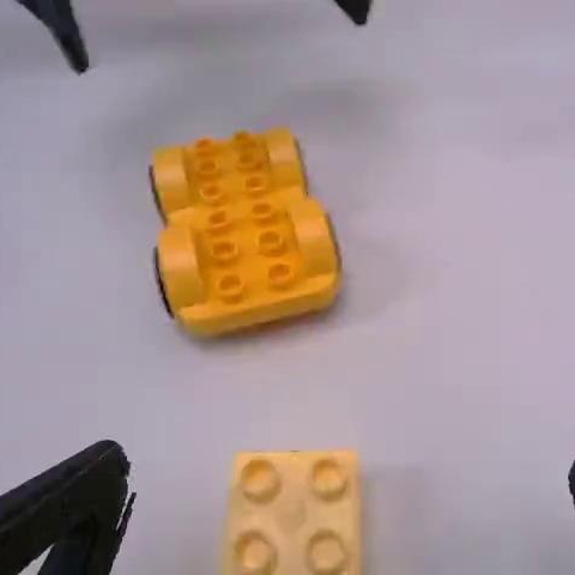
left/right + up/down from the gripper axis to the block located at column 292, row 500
left 14 mm, then down 20 mm
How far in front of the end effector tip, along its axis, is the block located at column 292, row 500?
9 mm
